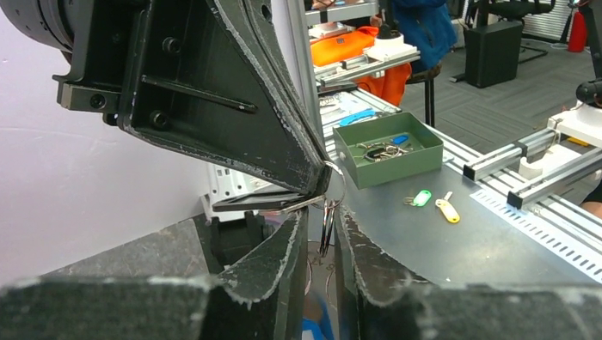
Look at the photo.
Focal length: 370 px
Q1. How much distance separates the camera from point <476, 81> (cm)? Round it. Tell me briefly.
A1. Maybe 301 cm.

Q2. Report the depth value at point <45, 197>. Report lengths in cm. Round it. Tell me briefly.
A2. Roughly 72 cm from the viewpoint.

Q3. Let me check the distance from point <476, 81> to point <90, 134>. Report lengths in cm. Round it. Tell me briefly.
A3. It's about 304 cm.

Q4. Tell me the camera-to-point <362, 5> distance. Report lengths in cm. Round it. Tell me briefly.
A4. Maybe 86 cm.

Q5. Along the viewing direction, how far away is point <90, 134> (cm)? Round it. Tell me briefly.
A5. Looks like 70 cm.

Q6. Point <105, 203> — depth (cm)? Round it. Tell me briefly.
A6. It's 76 cm away.

